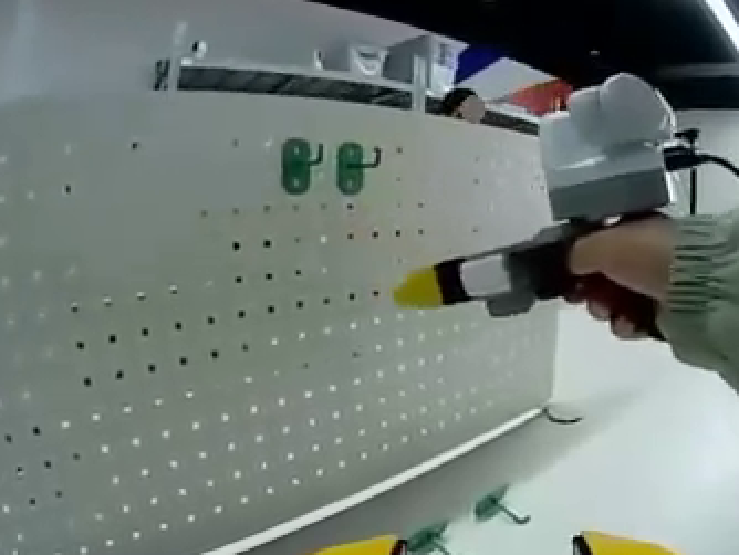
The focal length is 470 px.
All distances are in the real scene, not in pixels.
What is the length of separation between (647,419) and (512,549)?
0.330 metres

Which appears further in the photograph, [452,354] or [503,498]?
[452,354]

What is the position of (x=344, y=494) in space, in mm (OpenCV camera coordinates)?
(-32, 205, 419)

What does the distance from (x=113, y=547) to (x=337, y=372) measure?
9.94 inches

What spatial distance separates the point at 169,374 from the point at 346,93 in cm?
285.9

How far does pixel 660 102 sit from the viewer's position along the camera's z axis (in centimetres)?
19.4

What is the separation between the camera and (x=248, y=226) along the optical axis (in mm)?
348

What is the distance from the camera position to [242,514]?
0.357 metres

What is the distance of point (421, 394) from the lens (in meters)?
0.464

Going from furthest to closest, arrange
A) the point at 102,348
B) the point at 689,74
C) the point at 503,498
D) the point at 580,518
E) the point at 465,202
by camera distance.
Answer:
the point at 689,74, the point at 465,202, the point at 503,498, the point at 580,518, the point at 102,348

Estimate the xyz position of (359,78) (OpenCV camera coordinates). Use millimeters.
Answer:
(-108, -1171, 2613)

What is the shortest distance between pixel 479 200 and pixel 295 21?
2.961 metres

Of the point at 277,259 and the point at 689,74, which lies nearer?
the point at 277,259

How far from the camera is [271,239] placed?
1.178ft

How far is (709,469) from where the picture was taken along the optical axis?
382 mm

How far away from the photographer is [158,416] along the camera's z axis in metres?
0.316

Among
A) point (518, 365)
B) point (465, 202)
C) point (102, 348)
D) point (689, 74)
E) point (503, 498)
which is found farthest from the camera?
point (689, 74)

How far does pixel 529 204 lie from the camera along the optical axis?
1.751 ft

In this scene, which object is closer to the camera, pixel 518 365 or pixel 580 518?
pixel 580 518

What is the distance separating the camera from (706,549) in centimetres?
26.8

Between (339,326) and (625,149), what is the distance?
0.271 meters

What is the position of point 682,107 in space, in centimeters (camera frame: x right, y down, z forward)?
(379.3, -230.8, 469.8)

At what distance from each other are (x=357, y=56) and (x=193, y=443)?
9.091ft
